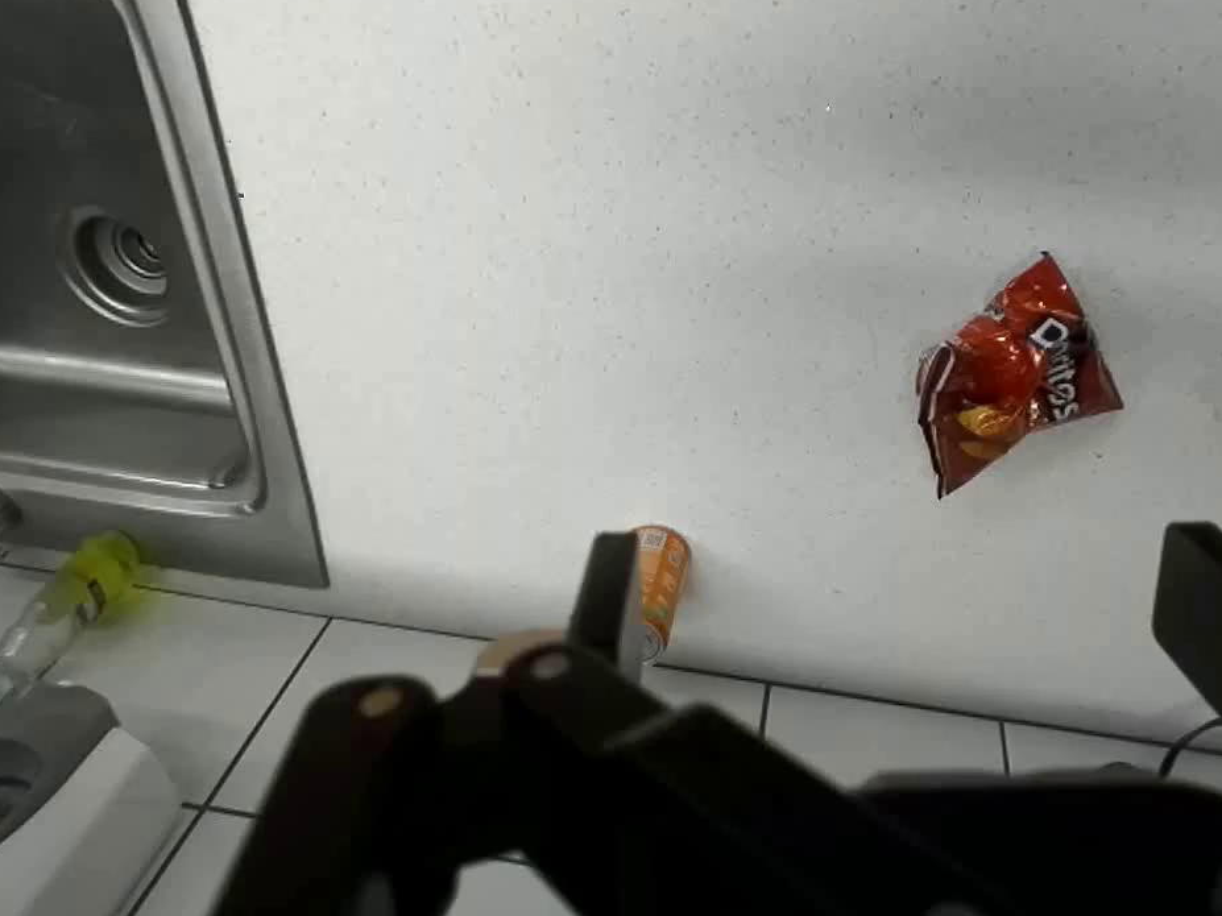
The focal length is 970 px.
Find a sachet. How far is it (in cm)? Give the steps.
Pixel: (1018, 371)
Edges: (917, 413), (1090, 326)
Apparent span = √((1090 - 917)² + (413 - 326)²) = 194 px
Physical span ≈ 11.6 cm
Depth = focal length · physical span / apparent span = 970 · 11.6 / 194 = 58.0 cm
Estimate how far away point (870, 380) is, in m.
0.646
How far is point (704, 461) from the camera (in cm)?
70.7
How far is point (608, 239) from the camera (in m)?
0.623
